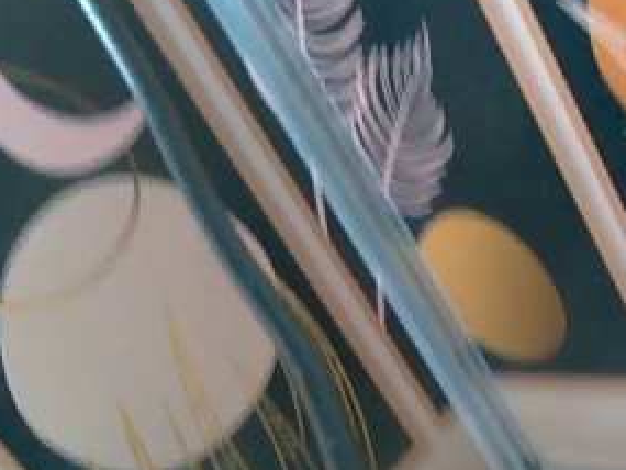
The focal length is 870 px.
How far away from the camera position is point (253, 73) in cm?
84.0

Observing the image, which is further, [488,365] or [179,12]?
[488,365]

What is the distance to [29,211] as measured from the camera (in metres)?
0.715

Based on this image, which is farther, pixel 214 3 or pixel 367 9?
pixel 214 3

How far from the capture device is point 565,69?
0.645 m

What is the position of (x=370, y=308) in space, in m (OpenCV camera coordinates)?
(0.061, 0.076, 0.896)

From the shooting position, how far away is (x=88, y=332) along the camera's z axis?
732 mm

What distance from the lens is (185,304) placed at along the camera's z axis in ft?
2.566

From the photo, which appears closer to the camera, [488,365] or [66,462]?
[66,462]

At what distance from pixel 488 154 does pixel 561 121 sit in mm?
88

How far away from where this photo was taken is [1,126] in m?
0.711

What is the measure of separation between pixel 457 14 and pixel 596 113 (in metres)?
0.134

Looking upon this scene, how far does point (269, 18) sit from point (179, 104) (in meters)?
0.119

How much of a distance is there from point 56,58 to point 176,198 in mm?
149

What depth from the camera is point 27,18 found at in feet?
2.397

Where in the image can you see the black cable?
(339, 451)

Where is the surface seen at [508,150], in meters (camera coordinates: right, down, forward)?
(0.167, -0.072, 0.730)

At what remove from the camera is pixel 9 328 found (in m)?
0.697
